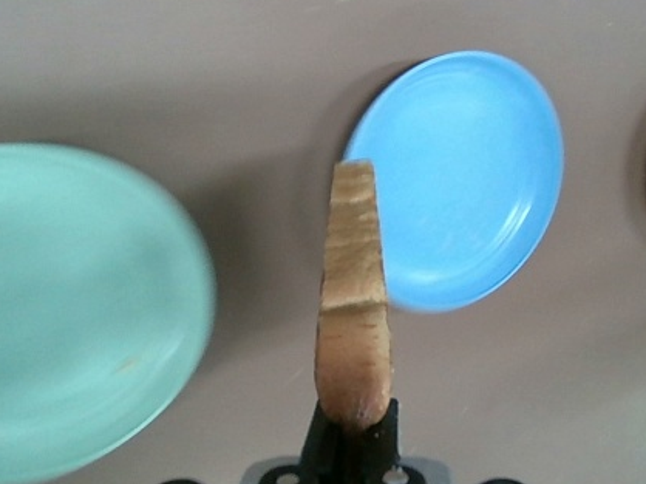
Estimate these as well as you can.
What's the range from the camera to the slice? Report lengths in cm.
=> 14.4 cm
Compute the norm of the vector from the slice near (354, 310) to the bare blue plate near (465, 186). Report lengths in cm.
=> 33.7 cm
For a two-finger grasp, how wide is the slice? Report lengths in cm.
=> 1.7 cm
